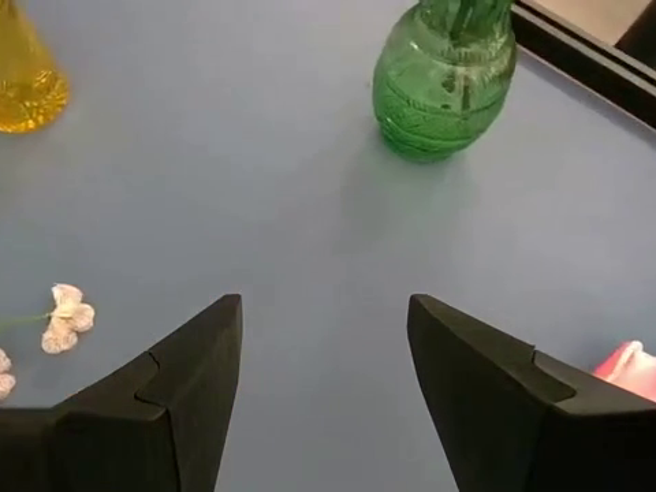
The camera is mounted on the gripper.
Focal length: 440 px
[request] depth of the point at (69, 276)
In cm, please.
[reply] Looks like 24.3 cm.
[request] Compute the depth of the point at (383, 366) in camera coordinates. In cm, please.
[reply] 23.3 cm or so.
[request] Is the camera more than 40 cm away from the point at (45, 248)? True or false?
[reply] False.
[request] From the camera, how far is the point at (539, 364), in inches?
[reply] Approximately 2.8 in.
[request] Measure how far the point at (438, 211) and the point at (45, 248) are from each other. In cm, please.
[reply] Estimated: 23.5 cm.
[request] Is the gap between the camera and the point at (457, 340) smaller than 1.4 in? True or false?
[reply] False.
